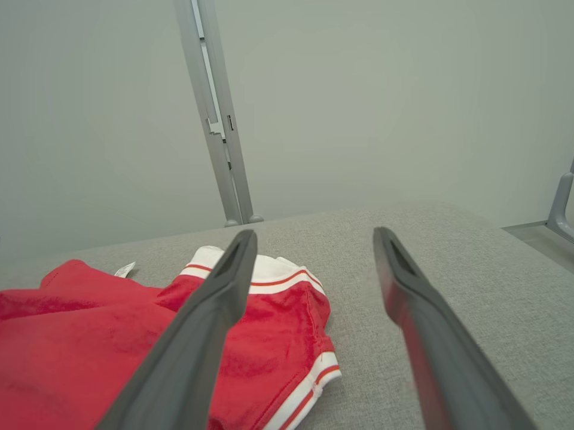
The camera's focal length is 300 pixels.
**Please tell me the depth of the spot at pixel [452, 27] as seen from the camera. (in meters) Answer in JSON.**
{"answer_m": 0.647}

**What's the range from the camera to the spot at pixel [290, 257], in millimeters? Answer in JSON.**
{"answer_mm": 378}

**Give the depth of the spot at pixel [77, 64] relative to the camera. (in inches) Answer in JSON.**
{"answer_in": 24.5}

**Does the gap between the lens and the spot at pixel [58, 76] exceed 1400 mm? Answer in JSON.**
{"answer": false}

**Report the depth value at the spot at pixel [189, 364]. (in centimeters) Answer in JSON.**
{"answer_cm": 6.3}

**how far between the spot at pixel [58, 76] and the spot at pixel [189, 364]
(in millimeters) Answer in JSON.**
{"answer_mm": 796}

